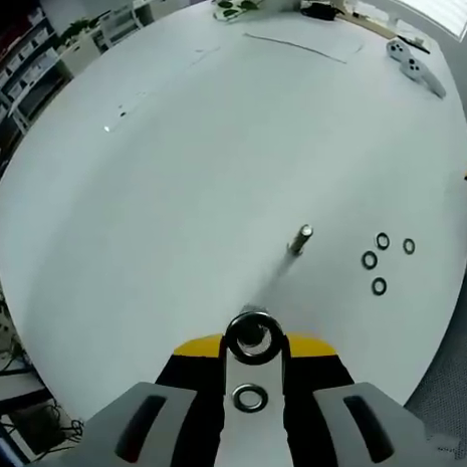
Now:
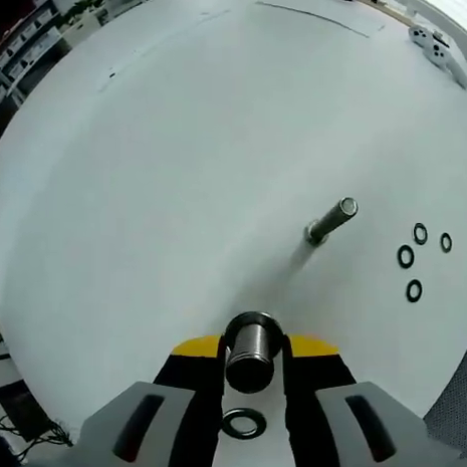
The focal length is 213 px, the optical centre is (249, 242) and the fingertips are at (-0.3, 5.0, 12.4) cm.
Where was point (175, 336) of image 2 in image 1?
[177, 339]
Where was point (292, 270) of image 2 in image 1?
[277, 277]
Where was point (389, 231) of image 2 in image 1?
[354, 241]
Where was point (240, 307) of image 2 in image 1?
[235, 311]
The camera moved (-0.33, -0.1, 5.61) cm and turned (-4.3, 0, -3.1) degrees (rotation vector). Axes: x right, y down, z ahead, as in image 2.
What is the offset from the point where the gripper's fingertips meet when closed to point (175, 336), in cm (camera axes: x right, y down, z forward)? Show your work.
Match in image 1: (177, 339)
Lens distortion: too large to triangulate
Estimated depth ≈ 13.6 cm
Right of the camera ≈ -5.4 cm
Down from the camera ≈ 6.8 cm
From the fingertips = (right, down, depth) - fingertips = (-5.4, 6.8, 13.6) - (-0.3, 5.0, 12.4) = (-5.1, 1.8, 1.2) cm
Between the fingers? no
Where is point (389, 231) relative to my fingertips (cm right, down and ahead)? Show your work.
Match in image 1: (354, 241)
Lens distortion: too large to triangulate
Estimated depth ≈ 14.1 cm
Right of the camera ≈ 10.9 cm
Down from the camera ≈ -0.9 cm
From the fingertips = (right, down, depth) - fingertips = (10.9, -0.9, 14.1) - (-0.3, 5.0, 12.4) = (11.2, -5.9, 1.7) cm
Between the fingers? no
